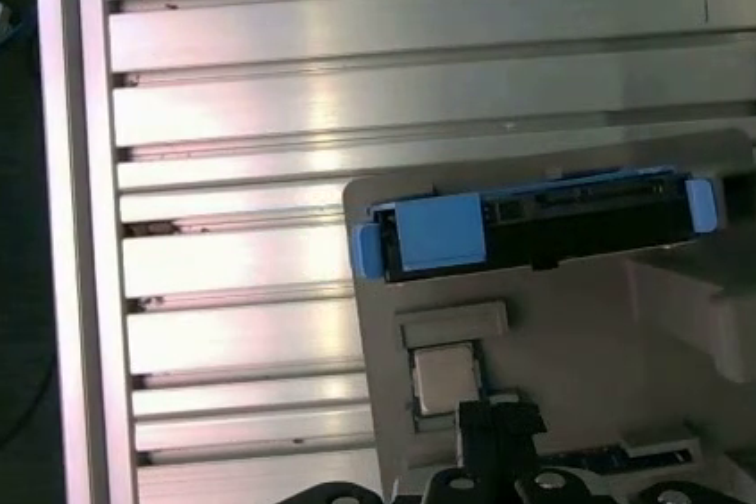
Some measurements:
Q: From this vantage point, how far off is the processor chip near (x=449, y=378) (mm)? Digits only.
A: 356
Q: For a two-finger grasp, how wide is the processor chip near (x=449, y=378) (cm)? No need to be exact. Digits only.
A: 3
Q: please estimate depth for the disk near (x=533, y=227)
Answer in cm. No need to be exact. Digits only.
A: 22
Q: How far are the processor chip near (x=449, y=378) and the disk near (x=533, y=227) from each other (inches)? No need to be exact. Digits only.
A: 6
